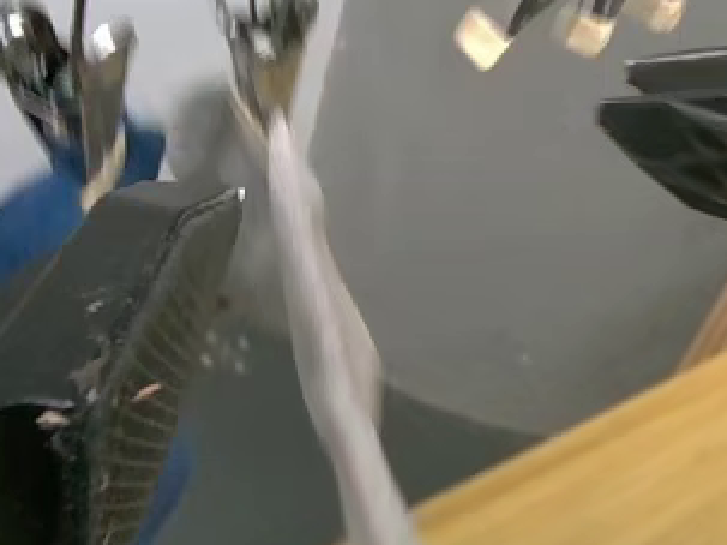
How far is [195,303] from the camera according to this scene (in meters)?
0.09

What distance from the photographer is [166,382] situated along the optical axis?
7.9 cm

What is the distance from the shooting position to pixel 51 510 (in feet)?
0.22

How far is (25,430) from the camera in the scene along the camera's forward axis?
64 mm

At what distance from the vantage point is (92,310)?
0.07 metres

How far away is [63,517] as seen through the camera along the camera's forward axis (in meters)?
0.07

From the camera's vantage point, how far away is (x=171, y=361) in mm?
80
